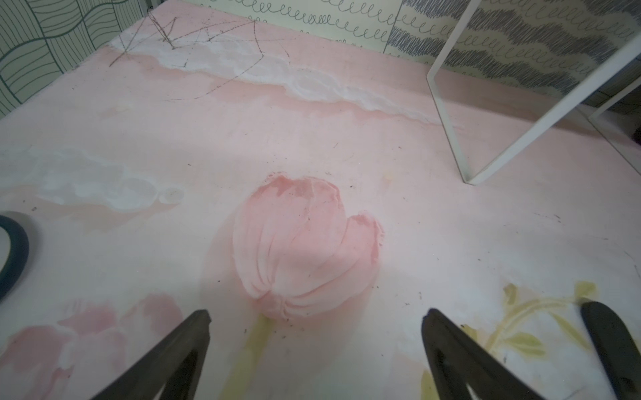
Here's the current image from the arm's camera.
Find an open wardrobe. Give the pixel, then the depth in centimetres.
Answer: Open wardrobe not visible.
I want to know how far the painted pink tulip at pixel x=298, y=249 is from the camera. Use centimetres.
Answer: 15.8 centimeters.
